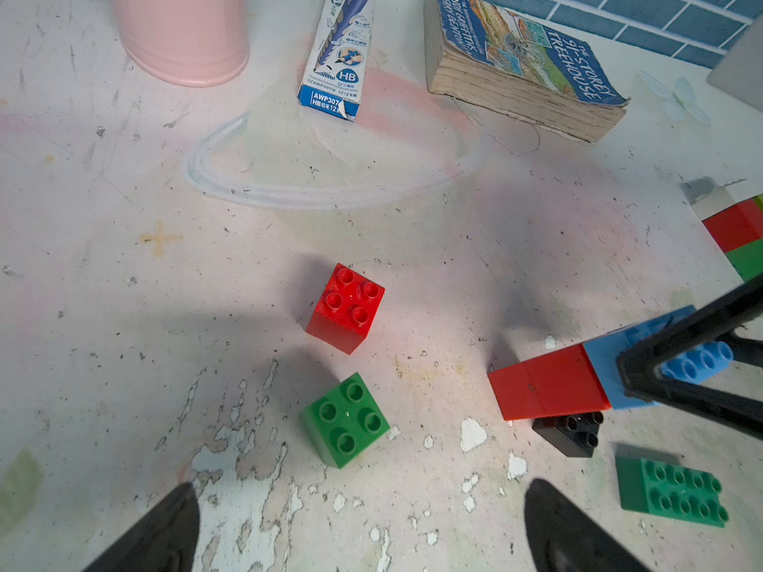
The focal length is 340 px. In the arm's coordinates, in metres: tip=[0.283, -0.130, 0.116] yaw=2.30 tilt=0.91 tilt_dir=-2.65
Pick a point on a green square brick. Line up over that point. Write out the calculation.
Green square brick: pixel (343, 421)
Going straight down, the gripper lands at: (304, 467)
Offset right in the picture ≈ 0.012 m
Offset up in the picture ≈ 0.020 m
Picture right, in the arm's axes = (cos(yaw), sin(yaw)) = (cos(2.30), sin(2.30)) = (-0.666, 0.746)
Picture up, in the arm's axes = (-sin(yaw), cos(yaw)) = (-0.746, -0.666)
Move = offset right × picture right + offset up × picture up = 0.012 × (-0.666, 0.746) + 0.020 × (-0.746, -0.666) = (-0.023, -0.004) m
New position = tip + move = (0.283, -0.130) + (-0.023, -0.004) = (0.260, -0.134) m
Distance to move = √((-0.023)² + (-0.004)²) = 0.023 m
Lined up before the move (within 0.02 m)? 0.023 ≥ 0.02, so no
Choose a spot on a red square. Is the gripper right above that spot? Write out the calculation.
Red square: pixel (347, 307)
Going straight down, the gripper lands at: (304, 467)
Offset right in the picture ≈ 0.013 m
Offset up in the picture ≈ 0.076 m
Picture right, in the arm's axes = (cos(yaw), sin(yaw)) = (cos(2.30), sin(2.30)) = (-0.666, 0.746)
Picture up, in the arm's axes = (-sin(yaw), cos(yaw)) = (-0.746, -0.666)
Move = offset right × picture right + offset up × picture up = 0.013 × (-0.666, 0.746) + 0.076 × (-0.746, -0.666) = (-0.065, -0.041) m
New position = tip + move = (0.283, -0.130) + (-0.065, -0.041) = (0.218, -0.171) m
Distance to move = √((-0.065)² + (-0.041)²) = 0.077 m
Lined up (within 0.02 m)? 0.077 ≥ 0.02, so no
